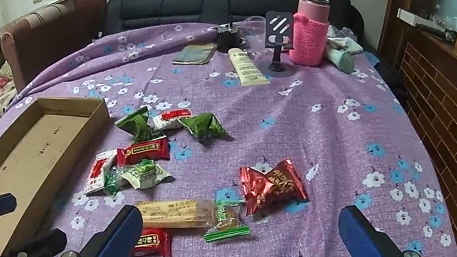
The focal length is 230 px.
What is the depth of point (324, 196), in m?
0.235
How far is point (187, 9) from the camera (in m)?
1.322
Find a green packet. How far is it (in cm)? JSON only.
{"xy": [204, 126], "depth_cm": 29.1}
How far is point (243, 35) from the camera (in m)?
0.527
